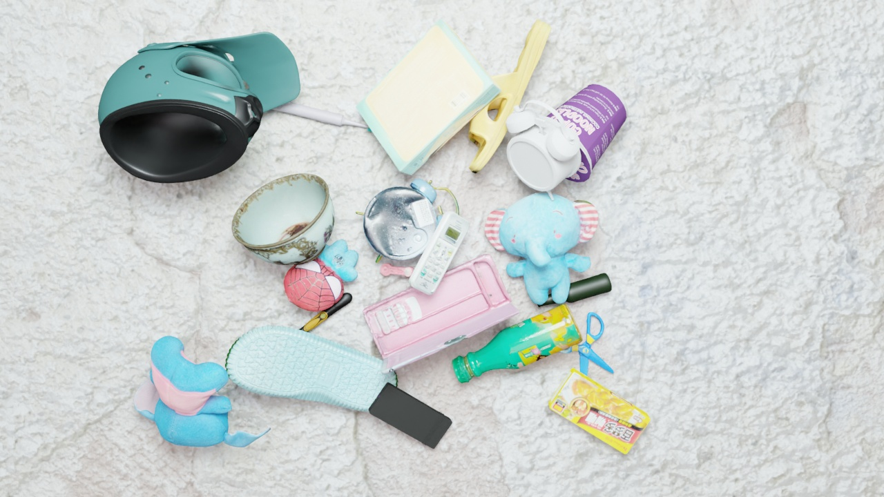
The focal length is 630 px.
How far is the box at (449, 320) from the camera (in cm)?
99.8
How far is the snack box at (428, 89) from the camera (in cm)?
97.1
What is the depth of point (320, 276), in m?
0.99
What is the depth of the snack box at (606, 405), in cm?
104.9
